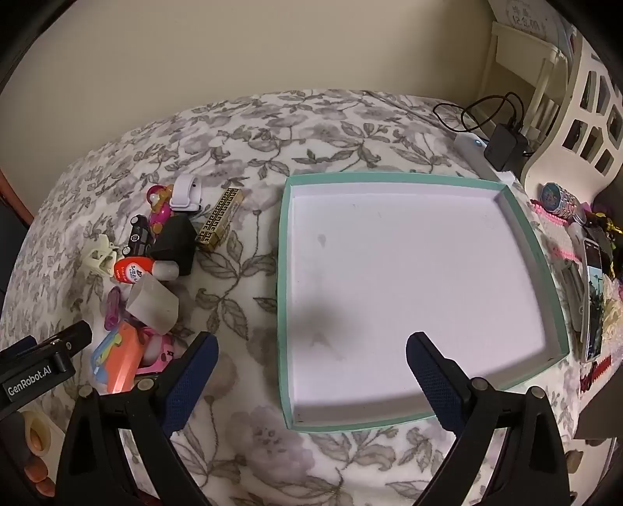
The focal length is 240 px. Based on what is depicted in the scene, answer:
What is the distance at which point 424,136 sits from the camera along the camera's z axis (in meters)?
0.32

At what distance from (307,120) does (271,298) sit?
0.30m

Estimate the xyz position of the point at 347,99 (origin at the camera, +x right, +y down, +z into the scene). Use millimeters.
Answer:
(73, -331, 383)

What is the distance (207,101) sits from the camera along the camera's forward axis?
1.404 ft

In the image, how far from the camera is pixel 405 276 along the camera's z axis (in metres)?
0.21

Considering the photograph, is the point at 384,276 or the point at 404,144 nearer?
the point at 384,276

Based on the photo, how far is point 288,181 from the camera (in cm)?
23.1

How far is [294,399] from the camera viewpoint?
0.541ft

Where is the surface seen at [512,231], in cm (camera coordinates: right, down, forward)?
(26.1, -4.6, 22.4)

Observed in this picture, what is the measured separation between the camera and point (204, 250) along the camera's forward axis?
23.3cm

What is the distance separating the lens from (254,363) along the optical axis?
18.2 centimetres

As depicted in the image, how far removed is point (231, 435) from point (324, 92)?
569 millimetres

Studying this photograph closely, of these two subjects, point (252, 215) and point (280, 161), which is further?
point (280, 161)

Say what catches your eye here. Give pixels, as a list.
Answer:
- tray (286, 310)

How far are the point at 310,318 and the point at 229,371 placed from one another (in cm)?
8.2

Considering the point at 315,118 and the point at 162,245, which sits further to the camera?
the point at 315,118

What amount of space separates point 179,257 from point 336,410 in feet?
0.63

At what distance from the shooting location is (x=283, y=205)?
21.9 cm
